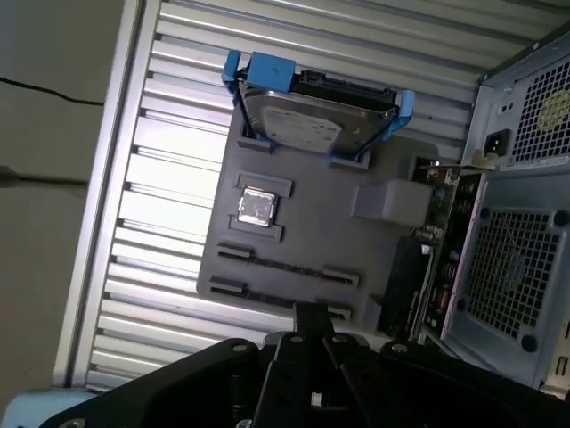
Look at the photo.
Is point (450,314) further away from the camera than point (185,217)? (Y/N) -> N
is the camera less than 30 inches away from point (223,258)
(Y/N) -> Y
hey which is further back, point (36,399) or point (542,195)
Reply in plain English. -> Point (36,399) lies farther out.
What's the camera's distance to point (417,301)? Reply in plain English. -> Depth: 12 inches.
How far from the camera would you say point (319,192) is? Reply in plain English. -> Maybe 14 inches.
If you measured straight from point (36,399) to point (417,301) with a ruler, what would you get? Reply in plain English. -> Best guess: 15 inches.
